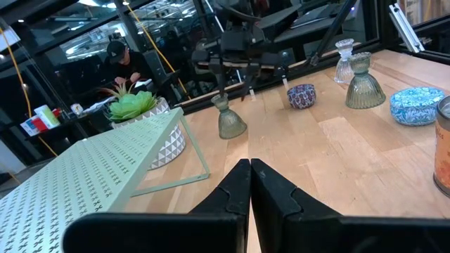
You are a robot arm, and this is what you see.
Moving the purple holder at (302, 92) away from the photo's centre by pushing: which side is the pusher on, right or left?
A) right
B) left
B
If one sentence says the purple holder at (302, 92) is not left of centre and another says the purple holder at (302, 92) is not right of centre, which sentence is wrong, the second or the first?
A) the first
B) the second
B
